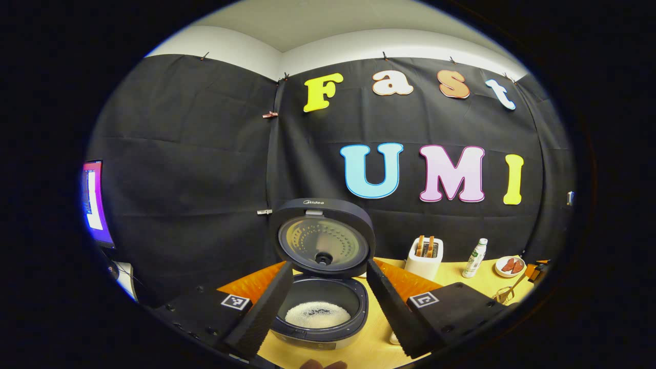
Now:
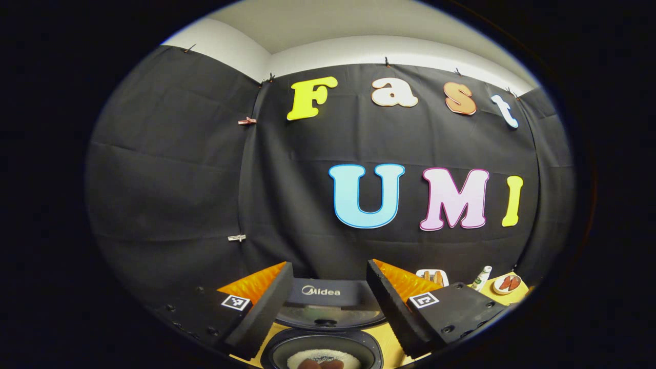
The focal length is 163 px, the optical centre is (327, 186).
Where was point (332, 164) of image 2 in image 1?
[342, 145]
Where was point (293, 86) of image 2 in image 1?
[306, 83]
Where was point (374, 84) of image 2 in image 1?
[374, 77]
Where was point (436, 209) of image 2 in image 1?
[434, 181]
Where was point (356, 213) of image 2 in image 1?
[364, 185]
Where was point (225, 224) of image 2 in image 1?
[255, 200]
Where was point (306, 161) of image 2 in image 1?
[321, 144]
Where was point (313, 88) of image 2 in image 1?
[323, 84]
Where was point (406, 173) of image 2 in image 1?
[404, 150]
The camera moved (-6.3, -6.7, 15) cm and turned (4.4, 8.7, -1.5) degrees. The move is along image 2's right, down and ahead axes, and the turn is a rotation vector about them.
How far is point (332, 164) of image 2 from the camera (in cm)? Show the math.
Same point in image 1: (342, 145)
Lens distortion: too large to triangulate
Depth ≈ 70.1 cm
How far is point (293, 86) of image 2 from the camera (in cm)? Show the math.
Same point in image 1: (306, 83)
Lens distortion: too large to triangulate
Depth ≈ 80.4 cm
